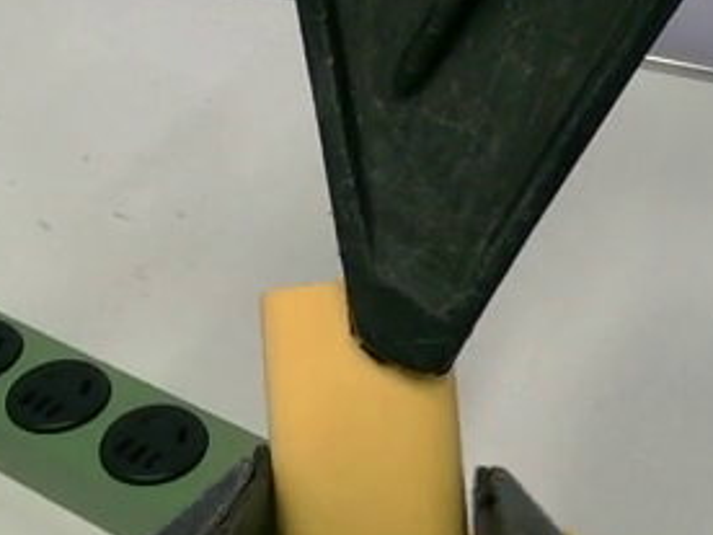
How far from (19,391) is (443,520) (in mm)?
272

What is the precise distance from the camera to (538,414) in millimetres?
396

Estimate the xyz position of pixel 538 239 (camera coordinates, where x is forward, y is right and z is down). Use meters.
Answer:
(0.492, 0.089, -0.013)

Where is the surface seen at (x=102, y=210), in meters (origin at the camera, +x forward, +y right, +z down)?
(0.515, -0.125, -0.027)

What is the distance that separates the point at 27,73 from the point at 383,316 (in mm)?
556

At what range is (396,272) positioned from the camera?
12.8cm

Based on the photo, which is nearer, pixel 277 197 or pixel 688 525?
pixel 688 525

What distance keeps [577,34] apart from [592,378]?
304mm

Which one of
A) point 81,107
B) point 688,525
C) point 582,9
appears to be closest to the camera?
point 582,9

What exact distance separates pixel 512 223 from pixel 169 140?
0.464m

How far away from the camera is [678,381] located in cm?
41.0

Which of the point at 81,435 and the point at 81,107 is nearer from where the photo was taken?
the point at 81,435

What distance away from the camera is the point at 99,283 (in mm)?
468

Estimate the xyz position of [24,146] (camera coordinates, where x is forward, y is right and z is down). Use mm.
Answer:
(566, -179, -64)

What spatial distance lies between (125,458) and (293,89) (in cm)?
32.6

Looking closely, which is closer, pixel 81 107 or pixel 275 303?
pixel 275 303

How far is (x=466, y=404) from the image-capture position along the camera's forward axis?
1.319 feet

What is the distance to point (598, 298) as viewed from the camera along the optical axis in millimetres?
455

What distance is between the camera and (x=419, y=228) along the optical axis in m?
0.128

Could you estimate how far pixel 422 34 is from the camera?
0.127 m

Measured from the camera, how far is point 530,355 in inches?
16.71

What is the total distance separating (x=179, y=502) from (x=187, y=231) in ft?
0.647

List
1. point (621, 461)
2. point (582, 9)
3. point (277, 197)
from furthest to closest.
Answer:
point (277, 197), point (621, 461), point (582, 9)
